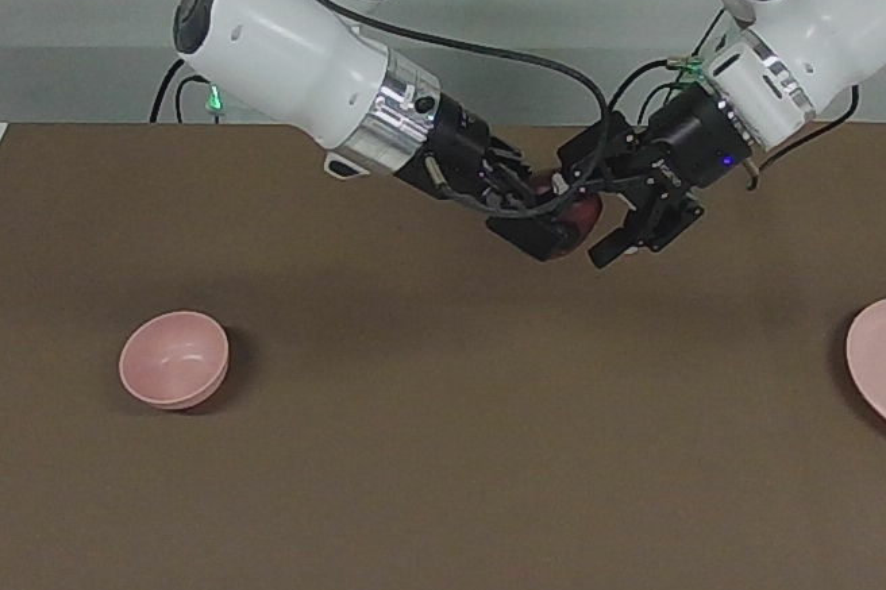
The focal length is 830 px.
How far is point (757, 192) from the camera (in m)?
1.162
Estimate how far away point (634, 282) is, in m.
1.073
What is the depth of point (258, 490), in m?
0.902
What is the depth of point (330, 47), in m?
0.557
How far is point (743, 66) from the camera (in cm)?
57.0
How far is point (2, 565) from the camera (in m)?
0.851
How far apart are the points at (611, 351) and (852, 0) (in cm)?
52.7
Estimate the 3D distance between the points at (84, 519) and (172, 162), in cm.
52.0
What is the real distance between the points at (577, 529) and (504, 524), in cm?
7.8
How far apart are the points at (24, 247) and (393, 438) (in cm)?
57.2
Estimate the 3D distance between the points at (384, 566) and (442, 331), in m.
0.291
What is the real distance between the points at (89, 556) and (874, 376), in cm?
89.7
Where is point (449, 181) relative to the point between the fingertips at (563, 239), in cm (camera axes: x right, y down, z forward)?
-9.4, -4.1, -7.3
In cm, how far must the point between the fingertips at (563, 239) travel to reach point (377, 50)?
22.6
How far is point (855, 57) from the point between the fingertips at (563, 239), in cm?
26.0
